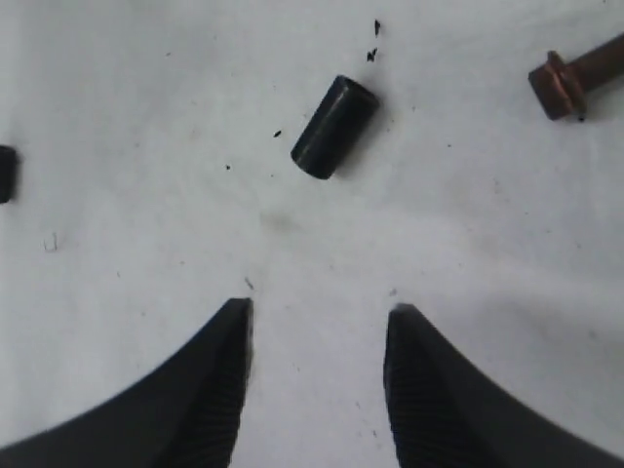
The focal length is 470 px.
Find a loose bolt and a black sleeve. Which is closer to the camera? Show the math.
Loose bolt: at (576, 73), depth ≈ 14.5 cm
Black sleeve: at (333, 128), depth ≈ 18.2 cm
Comparison: 14.5 < 18.2
Closer to the camera: loose bolt
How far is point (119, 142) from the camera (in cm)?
26.4
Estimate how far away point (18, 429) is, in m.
0.324
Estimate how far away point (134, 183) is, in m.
0.258
